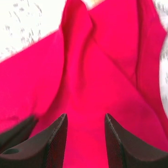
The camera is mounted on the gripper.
(1) Give the distance from the end effector fingertips to the red cloth at (91,74). In meters, please. Leave out the unit.
Solution: 0.090
